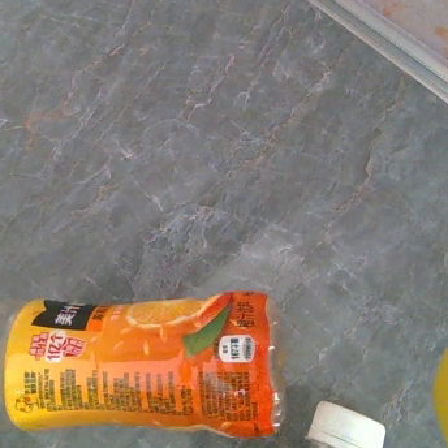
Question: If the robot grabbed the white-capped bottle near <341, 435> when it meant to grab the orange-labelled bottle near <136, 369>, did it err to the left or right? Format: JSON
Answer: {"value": "right"}

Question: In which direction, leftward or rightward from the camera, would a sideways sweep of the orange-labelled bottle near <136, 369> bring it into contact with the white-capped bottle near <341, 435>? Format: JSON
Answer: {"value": "rightward"}

